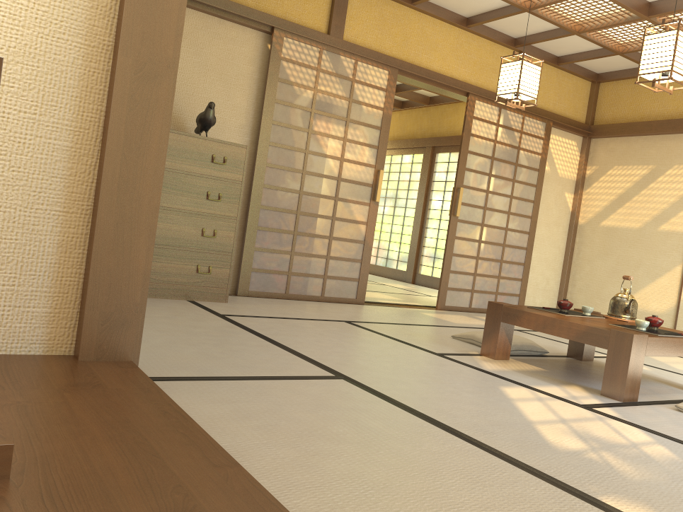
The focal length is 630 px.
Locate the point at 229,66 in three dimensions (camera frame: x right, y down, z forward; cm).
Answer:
(-92, -155, 515)

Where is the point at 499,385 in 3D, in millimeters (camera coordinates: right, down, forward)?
(790, 650, 3143)

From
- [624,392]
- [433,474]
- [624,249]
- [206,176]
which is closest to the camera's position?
[433,474]

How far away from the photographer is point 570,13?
5.89 m

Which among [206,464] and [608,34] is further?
[608,34]

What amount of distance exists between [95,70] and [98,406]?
3.47 feet

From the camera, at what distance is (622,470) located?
2073mm

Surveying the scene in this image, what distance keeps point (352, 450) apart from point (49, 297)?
1.06 metres

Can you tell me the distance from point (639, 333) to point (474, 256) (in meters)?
3.51

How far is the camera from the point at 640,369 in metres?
3.22

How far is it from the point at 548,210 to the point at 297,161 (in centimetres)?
347

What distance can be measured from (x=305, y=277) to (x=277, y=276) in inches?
10.9

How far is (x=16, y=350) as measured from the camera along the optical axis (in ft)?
6.36

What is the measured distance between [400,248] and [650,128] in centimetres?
452

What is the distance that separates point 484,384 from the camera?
3.13 m

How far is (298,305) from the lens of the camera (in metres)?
5.22

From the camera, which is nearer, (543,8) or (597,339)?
(597,339)

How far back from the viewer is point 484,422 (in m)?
2.42

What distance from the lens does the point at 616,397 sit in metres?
3.20

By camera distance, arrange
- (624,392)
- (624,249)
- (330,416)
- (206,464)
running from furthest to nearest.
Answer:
(624,249)
(624,392)
(330,416)
(206,464)

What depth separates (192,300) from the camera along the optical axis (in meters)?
4.58

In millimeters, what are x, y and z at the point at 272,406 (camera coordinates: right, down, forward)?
(-243, 535, 2225)

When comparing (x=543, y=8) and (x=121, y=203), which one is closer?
(x=121, y=203)
